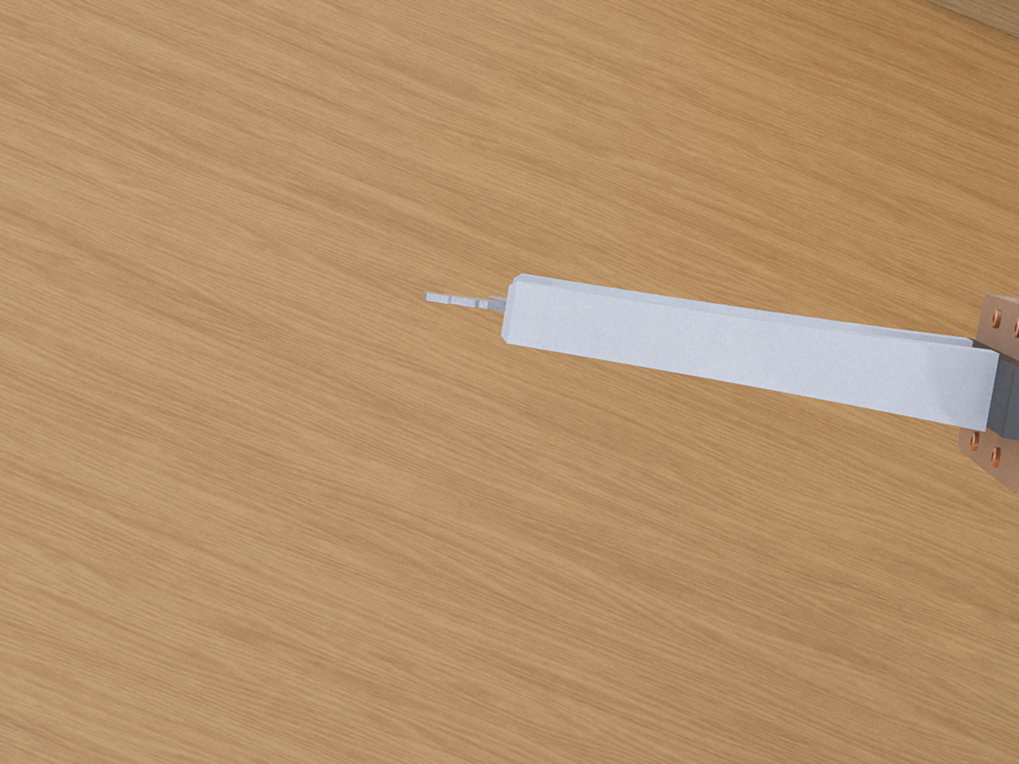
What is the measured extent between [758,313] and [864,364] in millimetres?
48

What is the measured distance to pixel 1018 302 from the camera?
2.093 feet

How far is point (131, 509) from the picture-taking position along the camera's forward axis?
1939 millimetres

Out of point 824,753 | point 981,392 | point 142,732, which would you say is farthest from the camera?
point 824,753

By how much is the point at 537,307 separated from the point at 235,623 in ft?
4.309

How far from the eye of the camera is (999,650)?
2082mm

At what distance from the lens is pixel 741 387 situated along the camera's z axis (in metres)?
2.198

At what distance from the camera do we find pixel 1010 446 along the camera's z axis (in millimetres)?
606

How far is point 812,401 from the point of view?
7.250 ft

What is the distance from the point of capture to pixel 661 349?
613 millimetres

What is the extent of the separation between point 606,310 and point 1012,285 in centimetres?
182.3

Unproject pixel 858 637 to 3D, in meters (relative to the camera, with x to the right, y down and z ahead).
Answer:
(0.281, 0.206, 2.051)

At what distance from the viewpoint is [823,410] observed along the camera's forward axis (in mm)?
2207

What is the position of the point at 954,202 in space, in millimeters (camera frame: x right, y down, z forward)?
(426, -172, 2436)

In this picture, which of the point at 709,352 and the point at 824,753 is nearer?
the point at 709,352

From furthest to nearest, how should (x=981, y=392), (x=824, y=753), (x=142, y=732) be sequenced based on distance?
(x=824, y=753) → (x=142, y=732) → (x=981, y=392)

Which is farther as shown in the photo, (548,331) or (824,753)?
(824,753)

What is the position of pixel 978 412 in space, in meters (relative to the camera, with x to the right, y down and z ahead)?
(0.112, 0.007, 0.608)

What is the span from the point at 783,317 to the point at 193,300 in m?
1.482

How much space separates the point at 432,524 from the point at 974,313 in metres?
0.616

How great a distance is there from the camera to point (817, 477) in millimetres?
2153

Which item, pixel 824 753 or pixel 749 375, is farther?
pixel 824 753

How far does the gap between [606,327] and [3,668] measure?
1.282m
